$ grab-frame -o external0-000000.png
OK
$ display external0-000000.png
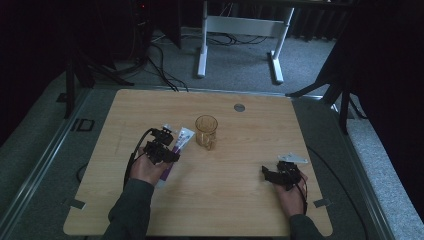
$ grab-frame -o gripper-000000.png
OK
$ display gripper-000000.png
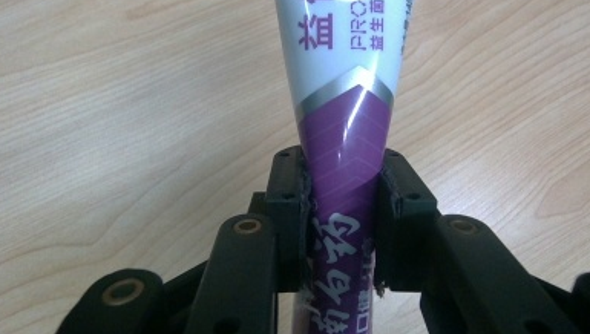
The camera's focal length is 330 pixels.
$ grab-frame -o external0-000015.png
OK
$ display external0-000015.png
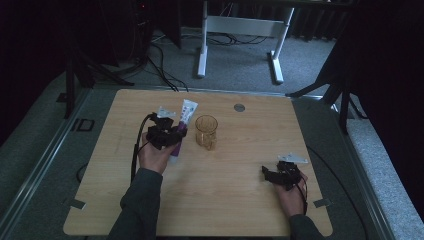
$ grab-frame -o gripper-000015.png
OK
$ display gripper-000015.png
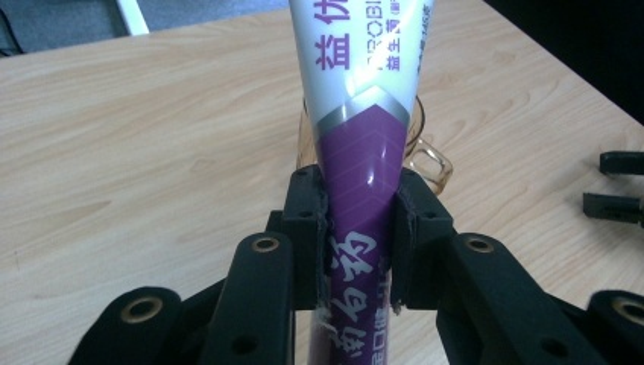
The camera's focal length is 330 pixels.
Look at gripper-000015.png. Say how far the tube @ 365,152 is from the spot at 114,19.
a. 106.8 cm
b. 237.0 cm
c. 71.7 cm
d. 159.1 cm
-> d.
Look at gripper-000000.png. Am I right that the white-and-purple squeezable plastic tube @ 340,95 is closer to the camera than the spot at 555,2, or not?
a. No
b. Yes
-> b.
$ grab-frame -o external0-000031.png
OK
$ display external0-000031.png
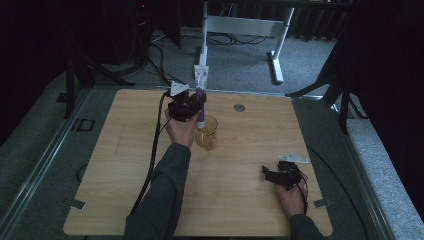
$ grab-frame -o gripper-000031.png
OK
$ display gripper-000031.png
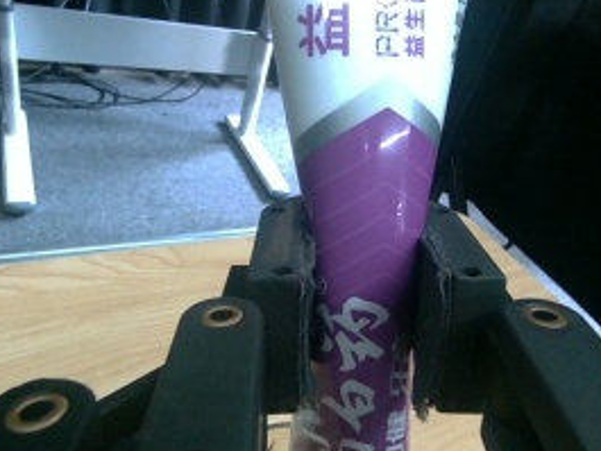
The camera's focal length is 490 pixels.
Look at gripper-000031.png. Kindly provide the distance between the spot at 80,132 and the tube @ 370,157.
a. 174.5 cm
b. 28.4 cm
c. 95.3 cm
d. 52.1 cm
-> a.
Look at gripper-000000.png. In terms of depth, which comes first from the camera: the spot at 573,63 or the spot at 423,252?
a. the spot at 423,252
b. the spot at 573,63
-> a.
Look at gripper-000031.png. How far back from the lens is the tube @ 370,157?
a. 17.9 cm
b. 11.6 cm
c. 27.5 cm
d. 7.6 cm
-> d.
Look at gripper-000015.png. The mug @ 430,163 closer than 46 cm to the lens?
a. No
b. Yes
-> b.
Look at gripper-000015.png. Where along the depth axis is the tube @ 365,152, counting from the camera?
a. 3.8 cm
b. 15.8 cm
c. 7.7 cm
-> c.
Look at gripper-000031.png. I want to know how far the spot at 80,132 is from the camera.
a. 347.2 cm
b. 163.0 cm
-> b.
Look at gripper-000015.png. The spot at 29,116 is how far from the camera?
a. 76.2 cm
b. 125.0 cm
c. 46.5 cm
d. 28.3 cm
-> d.
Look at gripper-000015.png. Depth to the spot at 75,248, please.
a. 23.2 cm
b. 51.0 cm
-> a.
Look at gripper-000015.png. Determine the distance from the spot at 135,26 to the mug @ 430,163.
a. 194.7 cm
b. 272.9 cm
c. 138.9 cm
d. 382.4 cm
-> c.
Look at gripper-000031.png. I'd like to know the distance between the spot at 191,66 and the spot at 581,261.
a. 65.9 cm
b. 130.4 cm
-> b.
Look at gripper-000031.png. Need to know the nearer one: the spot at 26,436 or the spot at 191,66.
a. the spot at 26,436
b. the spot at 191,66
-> a.
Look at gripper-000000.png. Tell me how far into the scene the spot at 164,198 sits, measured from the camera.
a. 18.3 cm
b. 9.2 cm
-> a.
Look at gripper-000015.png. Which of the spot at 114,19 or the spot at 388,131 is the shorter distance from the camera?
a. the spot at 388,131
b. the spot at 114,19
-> a.
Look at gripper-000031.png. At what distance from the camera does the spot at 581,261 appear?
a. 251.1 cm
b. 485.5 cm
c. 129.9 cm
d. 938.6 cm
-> c.
